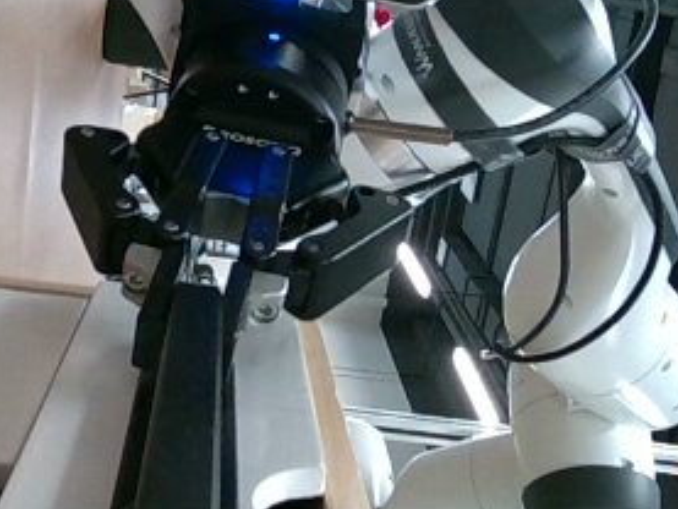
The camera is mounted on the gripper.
What is the depth value of the spot at pixel (204, 461) in mm?
=> Close to 173 millimetres.
Depth of the spot at pixel (45, 172) from the viewer in mm?
=> Roughly 890 millimetres from the viewpoint.
Q: distance between the handle at (199, 402) and the spot at pixel (1, 270) in mm?
=> Around 606 millimetres, point to point.
Depth reading at the handle at (199, 402) in mm?
=> Maybe 193 millimetres.
At what distance from the camera does the spot at pixel (126, 397) appear in mm?
=> The camera is 270 millimetres from the spot at pixel (126, 397).
Is the spot at pixel (179, 488) further back in the scene than the spot at pixel (556, 473)?
=> no
